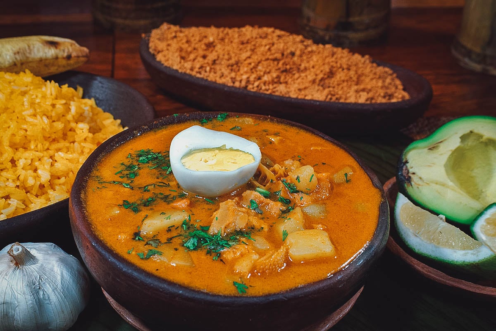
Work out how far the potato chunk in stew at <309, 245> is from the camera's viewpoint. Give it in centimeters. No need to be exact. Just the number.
41
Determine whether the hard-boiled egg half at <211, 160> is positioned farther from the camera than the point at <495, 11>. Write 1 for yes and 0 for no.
0
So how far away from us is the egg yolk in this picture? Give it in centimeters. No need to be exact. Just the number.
46
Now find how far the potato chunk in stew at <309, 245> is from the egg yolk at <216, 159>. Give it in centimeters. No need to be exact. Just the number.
9
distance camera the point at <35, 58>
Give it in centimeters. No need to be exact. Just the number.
63
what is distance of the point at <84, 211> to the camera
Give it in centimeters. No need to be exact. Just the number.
43
